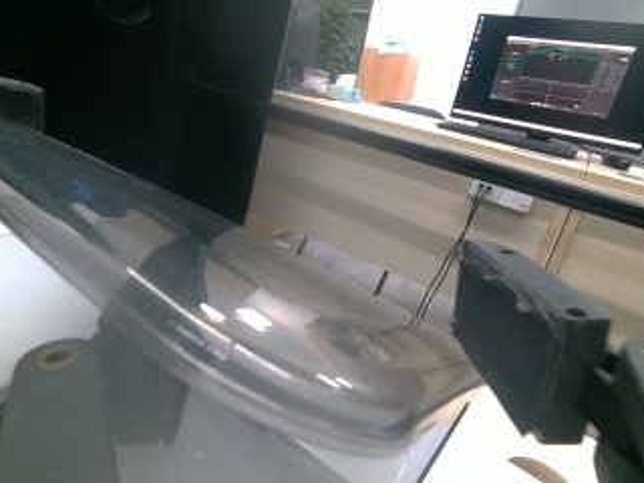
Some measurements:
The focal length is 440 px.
Point (x=377, y=151) appears at a camera distance of 1.46 meters.
Along the optical axis, point (x=385, y=53) is offset behind point (x=443, y=449) by 3.52 meters.
From the viewpoint of this photo, point (x=371, y=238) is 1.55 meters away.
Along the camera's viewing axis, point (x=35, y=81) is 1.18 meters out.
Point (x=254, y=53) appears at a camera distance of 1.24 meters.
The distance from the camera to point (x=256, y=63) is 1.25 meters.
